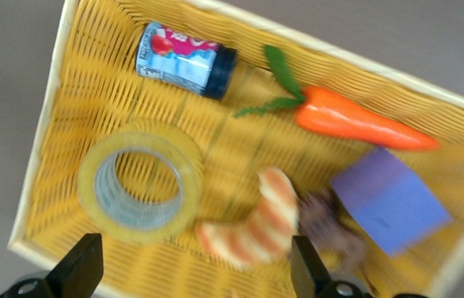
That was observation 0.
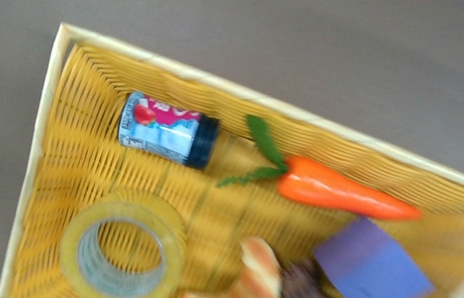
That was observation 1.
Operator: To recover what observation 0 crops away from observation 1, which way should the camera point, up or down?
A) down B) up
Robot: B)
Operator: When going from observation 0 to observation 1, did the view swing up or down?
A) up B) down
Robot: A)
